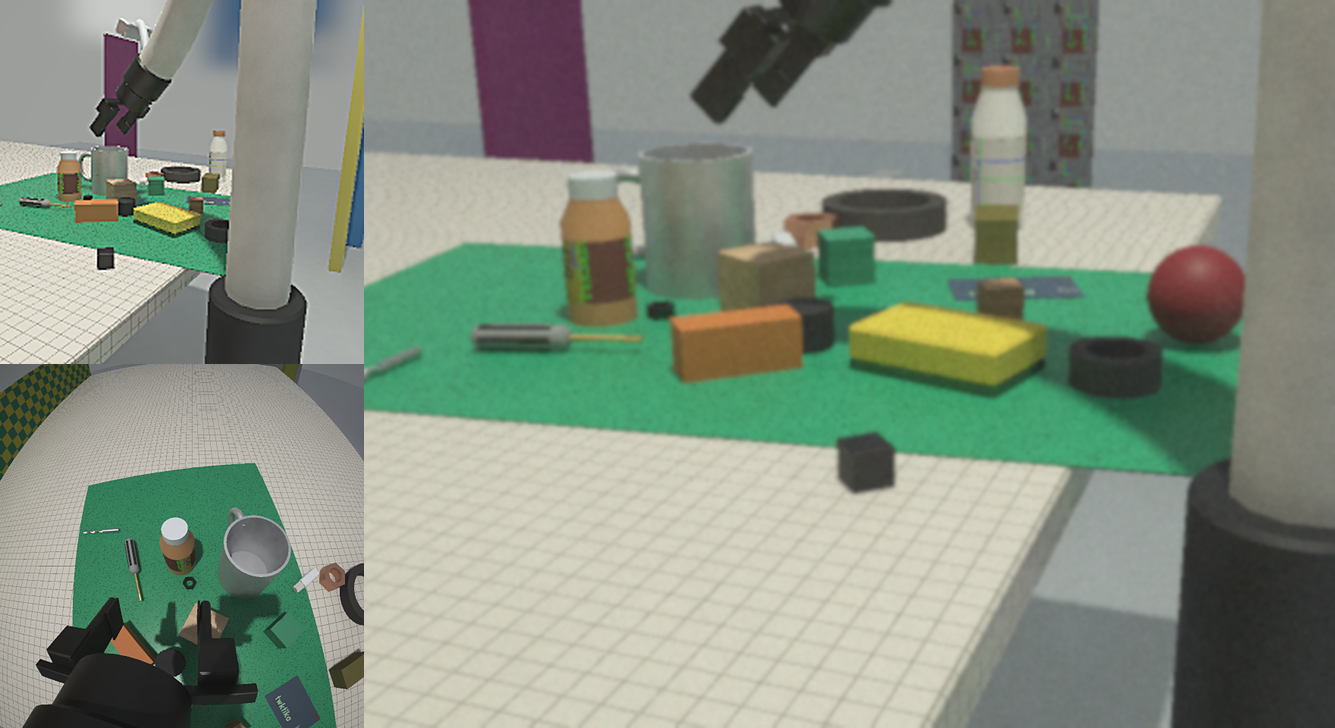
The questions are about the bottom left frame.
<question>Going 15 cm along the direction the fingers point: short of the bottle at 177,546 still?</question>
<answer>no</answer>
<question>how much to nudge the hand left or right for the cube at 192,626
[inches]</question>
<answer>Probably 0.7 in right.</answer>
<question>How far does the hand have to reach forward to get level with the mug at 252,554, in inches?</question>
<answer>I'd say 7.0 in.</answer>
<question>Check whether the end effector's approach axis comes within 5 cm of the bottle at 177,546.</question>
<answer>yes</answer>
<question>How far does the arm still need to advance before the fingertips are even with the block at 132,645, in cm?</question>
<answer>6.2 cm ahead.</answer>
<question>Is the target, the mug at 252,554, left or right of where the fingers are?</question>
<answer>Easy: right.</answer>
